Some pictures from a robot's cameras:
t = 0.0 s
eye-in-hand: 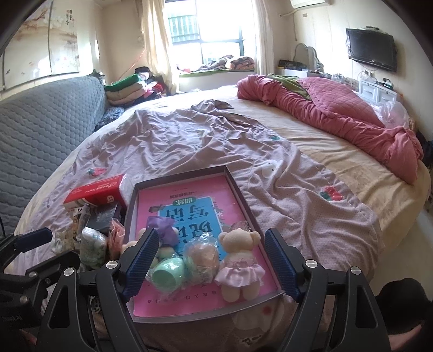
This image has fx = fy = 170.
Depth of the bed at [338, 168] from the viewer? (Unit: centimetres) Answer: Roughly 38.5 cm from the viewpoint.
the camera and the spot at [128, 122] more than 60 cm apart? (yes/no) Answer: yes
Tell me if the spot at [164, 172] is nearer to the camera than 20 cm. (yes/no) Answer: no
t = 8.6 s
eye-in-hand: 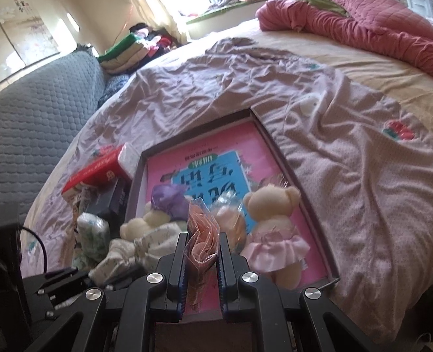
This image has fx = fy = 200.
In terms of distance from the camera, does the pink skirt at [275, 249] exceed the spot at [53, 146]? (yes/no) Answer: no
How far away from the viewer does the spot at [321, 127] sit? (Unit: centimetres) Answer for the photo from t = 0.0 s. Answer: It's 60.5 cm away.
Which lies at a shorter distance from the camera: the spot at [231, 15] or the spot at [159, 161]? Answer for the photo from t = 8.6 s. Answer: The spot at [159, 161], by the look of it.
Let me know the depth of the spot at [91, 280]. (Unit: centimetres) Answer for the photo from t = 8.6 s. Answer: The depth is 14.9 cm.
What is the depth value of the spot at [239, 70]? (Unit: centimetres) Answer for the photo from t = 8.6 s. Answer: It's about 54.9 cm away.
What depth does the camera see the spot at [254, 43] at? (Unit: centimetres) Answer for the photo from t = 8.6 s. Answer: About 77.6 cm.
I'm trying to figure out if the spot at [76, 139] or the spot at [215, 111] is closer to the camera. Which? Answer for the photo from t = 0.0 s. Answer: The spot at [215, 111] is closer.
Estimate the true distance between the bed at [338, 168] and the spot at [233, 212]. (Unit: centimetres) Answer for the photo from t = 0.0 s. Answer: roughly 34.8 cm
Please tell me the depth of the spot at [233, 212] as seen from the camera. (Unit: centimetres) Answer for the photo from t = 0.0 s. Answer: Maybe 31.9 cm.
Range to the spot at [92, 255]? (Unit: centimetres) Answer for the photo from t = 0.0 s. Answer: Around 21.9 cm.
